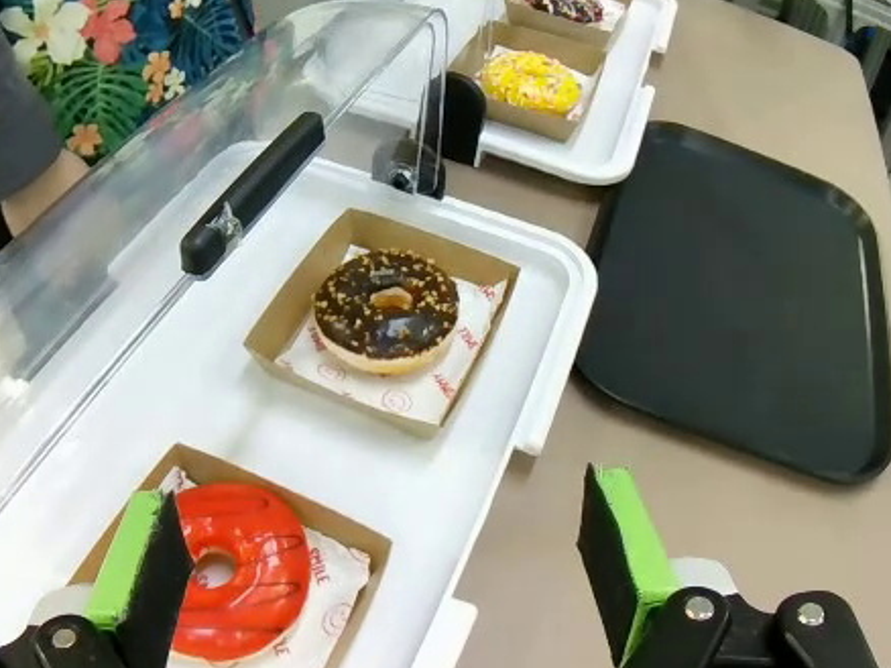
An instruction says 'move ___ from the red-iced donut at (245, 524) to reach the crumb-topped chocolate donut at (389, 306)' in the camera's view. Which word would make it wrong, left or right?
left
Pulling a string tight with the crumb-topped chocolate donut at (389, 306) as the anchor and the red-iced donut at (245, 524) as the far end, which way does it stretch in the image, right or left?
left
